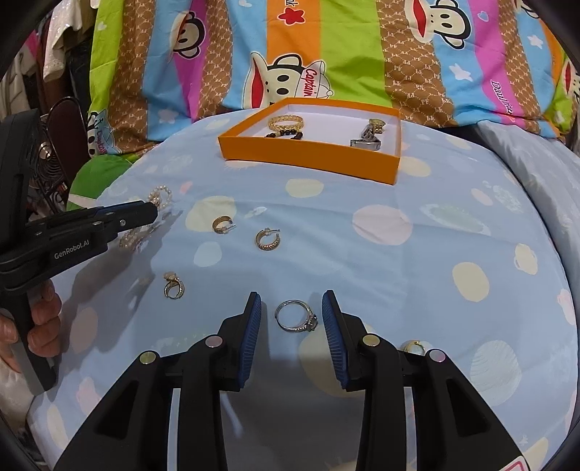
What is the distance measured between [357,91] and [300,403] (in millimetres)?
551

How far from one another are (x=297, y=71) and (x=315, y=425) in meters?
0.599

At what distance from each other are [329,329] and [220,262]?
0.316 ft

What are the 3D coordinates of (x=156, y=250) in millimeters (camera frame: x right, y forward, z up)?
(-123, 178, -6)

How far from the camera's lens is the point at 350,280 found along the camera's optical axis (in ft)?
0.455

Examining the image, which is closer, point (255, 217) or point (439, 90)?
point (255, 217)

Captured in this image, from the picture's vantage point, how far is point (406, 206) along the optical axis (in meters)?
0.178

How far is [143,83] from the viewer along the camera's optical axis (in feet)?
1.291

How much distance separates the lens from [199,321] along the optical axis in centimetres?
13.0

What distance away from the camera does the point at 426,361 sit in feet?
0.202

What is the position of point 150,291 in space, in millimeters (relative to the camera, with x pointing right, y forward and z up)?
(-110, 149, -37)

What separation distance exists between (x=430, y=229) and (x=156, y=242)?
0.242 m

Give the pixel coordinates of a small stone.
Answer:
(312, 323)

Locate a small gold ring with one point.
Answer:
(173,287)

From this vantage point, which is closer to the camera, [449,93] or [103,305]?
[103,305]

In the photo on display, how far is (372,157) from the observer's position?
0.189 meters

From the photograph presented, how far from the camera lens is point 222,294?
0.143 meters

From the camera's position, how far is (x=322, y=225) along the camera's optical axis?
0.172m

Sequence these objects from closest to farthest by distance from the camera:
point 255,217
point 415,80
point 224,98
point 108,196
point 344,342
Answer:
1. point 344,342
2. point 255,217
3. point 108,196
4. point 415,80
5. point 224,98
